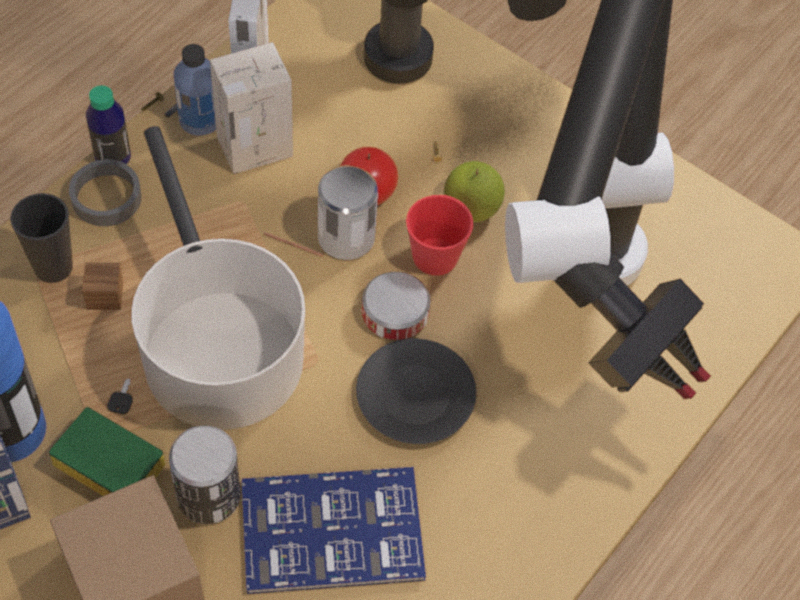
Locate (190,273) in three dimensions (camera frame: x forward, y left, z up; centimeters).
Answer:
(176.6, 25.6, 3.2)

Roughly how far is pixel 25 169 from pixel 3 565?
5.246 feet

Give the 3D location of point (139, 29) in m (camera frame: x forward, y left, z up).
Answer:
(3.297, 0.595, 0.618)

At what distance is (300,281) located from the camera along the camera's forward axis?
184.2cm

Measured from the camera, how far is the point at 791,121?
3241 millimetres

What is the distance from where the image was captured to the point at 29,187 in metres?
3.044

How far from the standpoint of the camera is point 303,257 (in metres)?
1.862

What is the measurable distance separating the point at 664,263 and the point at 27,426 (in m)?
0.828

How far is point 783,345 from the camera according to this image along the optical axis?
9.585 ft

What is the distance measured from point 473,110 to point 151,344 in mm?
567

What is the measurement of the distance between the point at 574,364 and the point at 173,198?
53.4cm

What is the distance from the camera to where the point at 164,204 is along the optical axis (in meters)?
1.897

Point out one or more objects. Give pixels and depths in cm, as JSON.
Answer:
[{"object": "can", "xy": [395, 305], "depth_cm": 178.8}, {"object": "box", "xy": [252, 107], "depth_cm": 183.1}]

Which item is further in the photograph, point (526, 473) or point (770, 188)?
point (770, 188)

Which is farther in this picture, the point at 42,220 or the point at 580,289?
the point at 42,220

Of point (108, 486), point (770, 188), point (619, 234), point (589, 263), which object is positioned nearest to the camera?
point (589, 263)

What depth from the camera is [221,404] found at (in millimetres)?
1666

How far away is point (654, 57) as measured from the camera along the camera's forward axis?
1607 mm
